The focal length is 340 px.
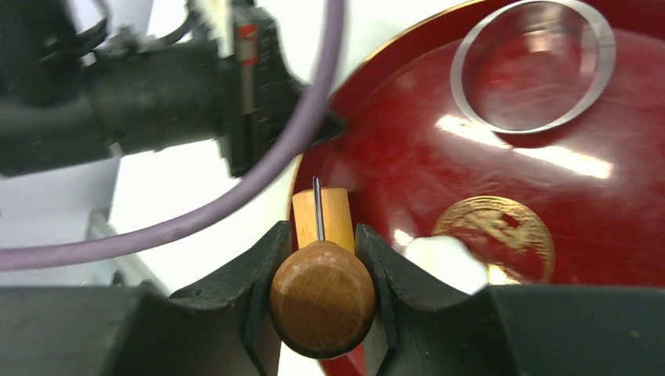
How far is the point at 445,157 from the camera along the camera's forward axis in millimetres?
234

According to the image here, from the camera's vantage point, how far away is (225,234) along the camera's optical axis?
14.76 inches

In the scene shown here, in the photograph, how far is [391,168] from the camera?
258 mm

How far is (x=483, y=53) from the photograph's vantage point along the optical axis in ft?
0.671

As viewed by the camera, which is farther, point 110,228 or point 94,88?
point 110,228

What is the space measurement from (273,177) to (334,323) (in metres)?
0.047

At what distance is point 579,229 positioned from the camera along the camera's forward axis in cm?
19.0

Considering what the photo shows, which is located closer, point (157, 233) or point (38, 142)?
point (157, 233)

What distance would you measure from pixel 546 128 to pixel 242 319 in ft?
0.619

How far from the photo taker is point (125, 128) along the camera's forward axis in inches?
6.70

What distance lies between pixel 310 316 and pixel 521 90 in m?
0.197

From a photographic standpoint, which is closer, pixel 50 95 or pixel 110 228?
pixel 50 95

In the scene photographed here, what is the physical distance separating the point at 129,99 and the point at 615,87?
0.830 ft

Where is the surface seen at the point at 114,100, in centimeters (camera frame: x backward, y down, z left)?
(-16.2, -4.2, 10.4)

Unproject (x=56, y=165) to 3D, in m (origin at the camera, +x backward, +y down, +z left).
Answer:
(-0.169, -0.011, 0.137)

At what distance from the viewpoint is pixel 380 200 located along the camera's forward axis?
263 millimetres

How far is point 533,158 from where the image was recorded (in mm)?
203
